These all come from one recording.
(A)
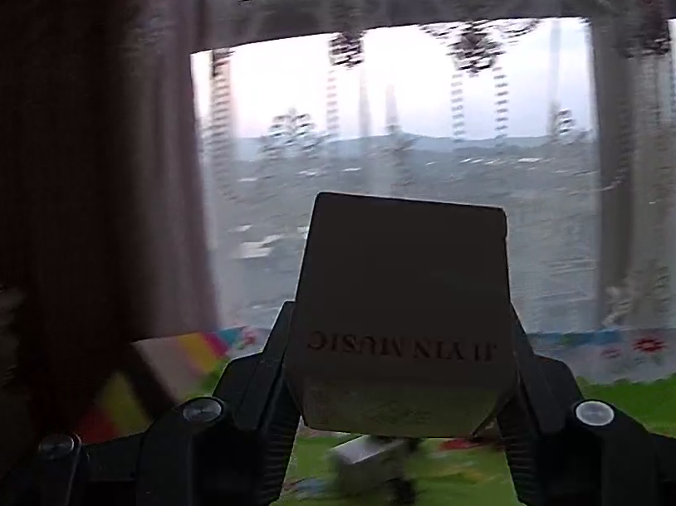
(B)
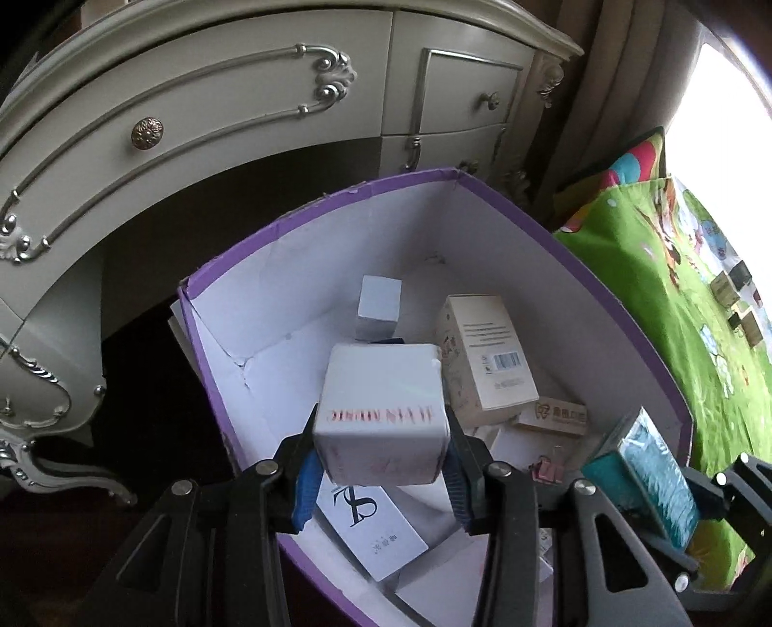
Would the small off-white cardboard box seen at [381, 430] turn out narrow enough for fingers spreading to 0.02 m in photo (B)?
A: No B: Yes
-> A
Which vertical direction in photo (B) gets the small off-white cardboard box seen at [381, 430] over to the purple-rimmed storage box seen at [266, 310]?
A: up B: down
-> A
